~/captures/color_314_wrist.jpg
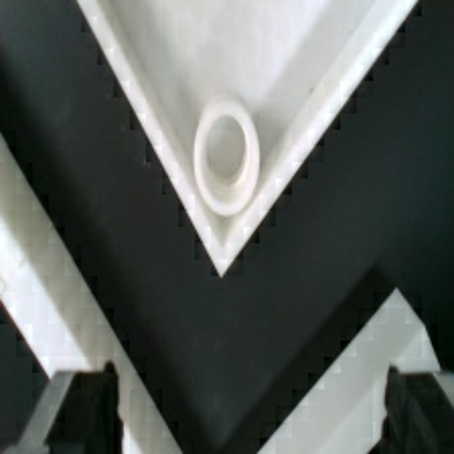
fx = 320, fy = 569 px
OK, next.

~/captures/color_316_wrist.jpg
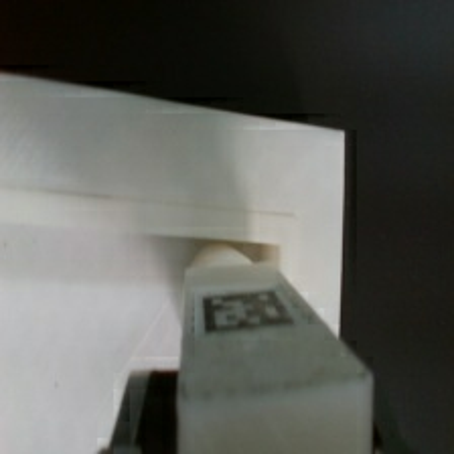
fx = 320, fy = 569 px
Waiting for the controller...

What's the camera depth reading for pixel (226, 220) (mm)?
116
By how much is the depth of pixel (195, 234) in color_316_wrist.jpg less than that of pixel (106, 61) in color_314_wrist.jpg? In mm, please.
58
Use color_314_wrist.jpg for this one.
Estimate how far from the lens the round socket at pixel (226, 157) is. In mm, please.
181
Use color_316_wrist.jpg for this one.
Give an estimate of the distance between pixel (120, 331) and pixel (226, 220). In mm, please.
55
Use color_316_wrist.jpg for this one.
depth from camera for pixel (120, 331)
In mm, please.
135
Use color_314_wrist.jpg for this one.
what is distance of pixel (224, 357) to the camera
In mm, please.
205
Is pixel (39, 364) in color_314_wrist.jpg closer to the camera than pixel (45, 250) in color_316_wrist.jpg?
No
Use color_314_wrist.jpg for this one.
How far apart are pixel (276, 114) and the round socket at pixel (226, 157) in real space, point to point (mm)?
32
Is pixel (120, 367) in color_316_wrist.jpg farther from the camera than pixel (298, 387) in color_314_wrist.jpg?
No
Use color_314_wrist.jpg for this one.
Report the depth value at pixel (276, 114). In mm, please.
180
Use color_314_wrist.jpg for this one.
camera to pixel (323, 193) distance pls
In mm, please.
190
